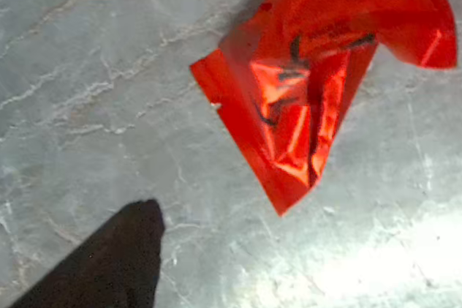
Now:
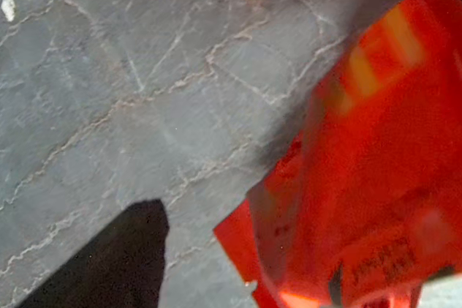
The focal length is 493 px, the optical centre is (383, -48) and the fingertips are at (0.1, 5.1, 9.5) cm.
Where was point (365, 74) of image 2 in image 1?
out of view
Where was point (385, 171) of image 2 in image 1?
out of view
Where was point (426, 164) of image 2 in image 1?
out of view
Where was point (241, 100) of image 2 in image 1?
out of view
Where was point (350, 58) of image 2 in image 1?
out of view
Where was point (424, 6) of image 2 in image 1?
out of view
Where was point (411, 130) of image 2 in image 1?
out of view
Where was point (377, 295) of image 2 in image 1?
[323, 55]
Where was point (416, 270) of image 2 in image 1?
[351, 36]
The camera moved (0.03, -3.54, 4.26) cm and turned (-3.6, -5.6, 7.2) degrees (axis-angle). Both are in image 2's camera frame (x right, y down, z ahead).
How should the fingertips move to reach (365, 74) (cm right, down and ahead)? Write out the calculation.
In image 1: out of view, so can't triangulate
Depth ≈ 9.3 cm
Right of the camera = (x - centre x) * depth / focal length = (365 - 383) * 9.3 / 493 = -0.3 cm
Down from the camera = (y - centre y) * depth / focal length = (74 - (-48)) * 9.3 / 493 = 2.3 cm
From the fingertips = (right, down, depth) - fingertips = (-0.3, 2.3, 9.3) - (0.1, 5.1, 9.5) = (-0.4, -2.8, -0.2) cm
Between the fingers? no
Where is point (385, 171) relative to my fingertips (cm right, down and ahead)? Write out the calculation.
In image 1: out of view, so can't triangulate
Depth ≈ 8.8 cm
Right of the camera ≈ 0.0 cm
Down from the camera ≈ 3.7 cm
From the fingertips = (right, down, depth) - fingertips = (0.0, 3.7, 8.8) - (0.1, 5.1, 9.5) = (-0.1, -1.4, -0.7) cm
Between the fingers? maybe
